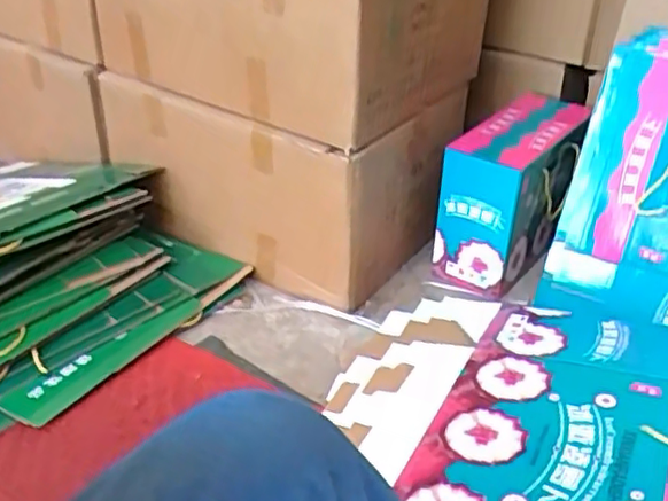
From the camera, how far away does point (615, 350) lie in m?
1.011

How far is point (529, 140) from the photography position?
4.530 ft

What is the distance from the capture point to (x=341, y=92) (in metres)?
1.082

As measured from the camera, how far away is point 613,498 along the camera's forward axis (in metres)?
0.763

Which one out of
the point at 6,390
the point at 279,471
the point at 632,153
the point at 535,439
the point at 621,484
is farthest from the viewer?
the point at 632,153

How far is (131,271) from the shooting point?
1.320 meters

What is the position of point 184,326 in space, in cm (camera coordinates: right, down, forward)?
(-25.7, 13.0, 124.0)

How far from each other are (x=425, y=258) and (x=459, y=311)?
1.012 feet

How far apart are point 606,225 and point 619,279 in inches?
3.75

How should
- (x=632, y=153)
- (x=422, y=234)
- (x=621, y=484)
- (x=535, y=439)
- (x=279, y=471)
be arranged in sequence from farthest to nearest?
(x=422, y=234), (x=632, y=153), (x=535, y=439), (x=621, y=484), (x=279, y=471)

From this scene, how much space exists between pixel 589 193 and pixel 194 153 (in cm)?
72.2

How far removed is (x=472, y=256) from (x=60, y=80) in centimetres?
93.1

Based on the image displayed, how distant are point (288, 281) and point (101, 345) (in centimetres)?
35.5

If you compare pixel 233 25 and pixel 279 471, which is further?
pixel 233 25

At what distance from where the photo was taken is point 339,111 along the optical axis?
1107mm

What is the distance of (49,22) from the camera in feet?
4.839

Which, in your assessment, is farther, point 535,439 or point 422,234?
point 422,234

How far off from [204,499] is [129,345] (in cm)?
86.2

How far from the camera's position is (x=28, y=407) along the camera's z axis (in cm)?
105.8

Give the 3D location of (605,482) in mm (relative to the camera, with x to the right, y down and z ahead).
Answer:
(294, 251, 788)

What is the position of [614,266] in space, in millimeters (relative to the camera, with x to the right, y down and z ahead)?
(486, 28, 1261)

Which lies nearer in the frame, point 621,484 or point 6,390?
point 621,484

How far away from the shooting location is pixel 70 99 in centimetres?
152.5
